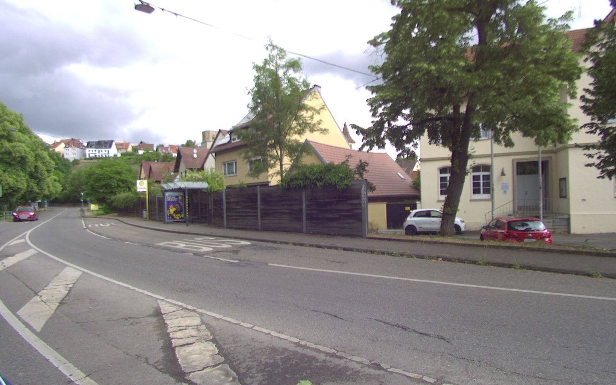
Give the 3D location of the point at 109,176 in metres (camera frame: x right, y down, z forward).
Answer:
(-25.06, -1.92, 46.45)

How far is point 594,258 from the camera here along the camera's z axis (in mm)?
8262

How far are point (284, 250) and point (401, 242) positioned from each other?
3.76 m

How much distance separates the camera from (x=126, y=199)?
40753 millimetres

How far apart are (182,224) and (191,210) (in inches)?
53.0

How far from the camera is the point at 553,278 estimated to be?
7064mm

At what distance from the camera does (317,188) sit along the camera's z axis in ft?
48.7

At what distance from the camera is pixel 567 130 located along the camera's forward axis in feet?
41.5

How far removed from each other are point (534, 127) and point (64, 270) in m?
15.2

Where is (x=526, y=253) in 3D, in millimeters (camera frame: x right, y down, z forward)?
(5301, 1452, 9119)

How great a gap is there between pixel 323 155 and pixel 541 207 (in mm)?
14929

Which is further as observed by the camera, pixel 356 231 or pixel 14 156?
pixel 14 156

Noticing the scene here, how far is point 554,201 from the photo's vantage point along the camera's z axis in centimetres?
2232

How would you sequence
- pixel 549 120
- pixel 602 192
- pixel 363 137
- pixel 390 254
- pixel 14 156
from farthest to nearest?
pixel 14 156
pixel 602 192
pixel 363 137
pixel 549 120
pixel 390 254

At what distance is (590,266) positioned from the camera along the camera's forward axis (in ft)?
24.3

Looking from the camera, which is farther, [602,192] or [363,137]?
[602,192]

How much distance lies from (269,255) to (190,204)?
17.1m

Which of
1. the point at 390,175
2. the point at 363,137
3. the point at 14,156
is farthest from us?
the point at 14,156

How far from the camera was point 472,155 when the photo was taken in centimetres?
1336

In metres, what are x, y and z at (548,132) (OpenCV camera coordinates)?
(8.74, -2.11, 13.79)

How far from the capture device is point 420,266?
8.53 meters

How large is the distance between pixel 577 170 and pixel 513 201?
396 cm

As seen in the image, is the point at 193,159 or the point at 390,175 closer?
the point at 390,175
